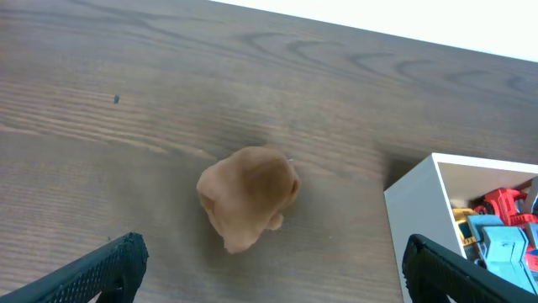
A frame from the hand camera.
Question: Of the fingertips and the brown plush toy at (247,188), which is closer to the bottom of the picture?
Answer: the fingertips

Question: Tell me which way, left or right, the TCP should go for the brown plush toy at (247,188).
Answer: left

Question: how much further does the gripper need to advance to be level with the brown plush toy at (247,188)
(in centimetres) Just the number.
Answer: 14.3

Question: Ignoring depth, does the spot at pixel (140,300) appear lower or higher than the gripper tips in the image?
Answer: lower

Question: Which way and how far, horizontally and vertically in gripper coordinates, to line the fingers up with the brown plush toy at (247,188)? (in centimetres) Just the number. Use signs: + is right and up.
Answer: -2.1, -7.0

